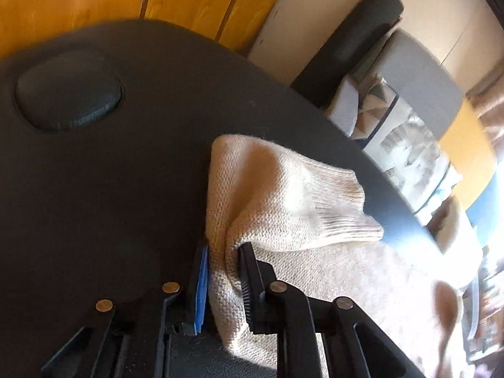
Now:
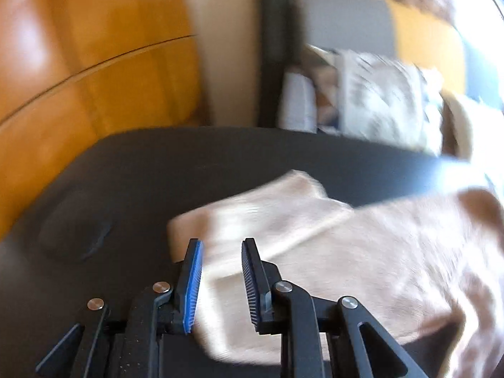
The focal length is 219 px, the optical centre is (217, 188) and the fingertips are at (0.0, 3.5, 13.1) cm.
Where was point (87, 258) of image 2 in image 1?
[72, 127]
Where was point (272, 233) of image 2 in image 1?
[323, 221]
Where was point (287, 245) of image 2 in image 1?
[324, 243]
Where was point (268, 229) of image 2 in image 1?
[322, 214]
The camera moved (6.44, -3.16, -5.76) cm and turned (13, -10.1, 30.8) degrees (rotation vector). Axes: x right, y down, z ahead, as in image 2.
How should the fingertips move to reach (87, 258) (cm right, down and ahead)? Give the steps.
In image 1: (72, 127)
Lens distortion: too large to triangulate
Estimated depth ≈ 22.9 cm
Right of the camera ≈ -16.3 cm
Down from the camera ≈ 8.8 cm
Offset = (right, down, depth) − fingertips = (-16.3, 8.8, 22.9) − (0.0, 3.5, 13.1) = (-16.3, 5.3, 9.8) cm
Between the fingers? no
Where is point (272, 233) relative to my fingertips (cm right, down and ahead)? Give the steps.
In image 1: (323, 221)
Lens distortion: large, but it mostly cancels out here
Without the rotation = (323, 221) rotated by (-13, 10.1, -30.8) degrees = (395, 198)
Parallax in x = 395 − 272 = 123 px
Pixels from centre = 395 − 217 = 178 px
Depth = (focal length × move right − pixels from centre × move ahead) ÷ parallax = (219 × 6.44 − 178 × (-5.76)) ÷ 123 = (1410.36 − (-1025.28)) ÷ 123 = 2435.64 ÷ 123 = 19.8 cm
Right of the camera ≈ 5.2 cm
Down from the camera ≈ 4.3 cm
Offset = (right, down, depth) − fingertips = (5.2, 4.3, 19.8) − (0.0, 3.5, 13.1) = (5.2, 0.8, 6.7) cm
Between the fingers? no
